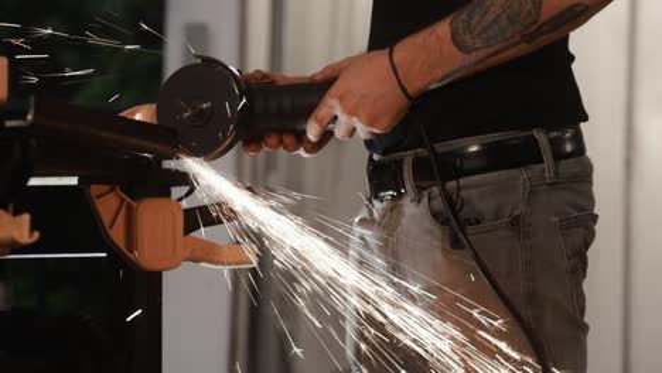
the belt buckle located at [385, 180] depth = 158.9 centimeters
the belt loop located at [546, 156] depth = 147.9 centimeters
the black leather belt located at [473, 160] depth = 150.2 centimeters
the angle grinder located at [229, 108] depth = 151.5 centimeters
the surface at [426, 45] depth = 148.1 centimeters
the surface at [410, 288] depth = 156.3 centimeters
